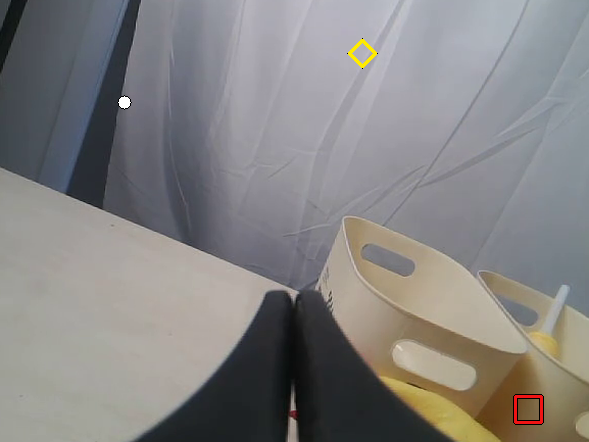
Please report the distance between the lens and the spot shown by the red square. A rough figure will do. about 50 centimeters
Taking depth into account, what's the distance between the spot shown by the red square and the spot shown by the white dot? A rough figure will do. about 79 centimeters
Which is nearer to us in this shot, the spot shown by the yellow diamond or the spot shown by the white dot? the spot shown by the yellow diamond
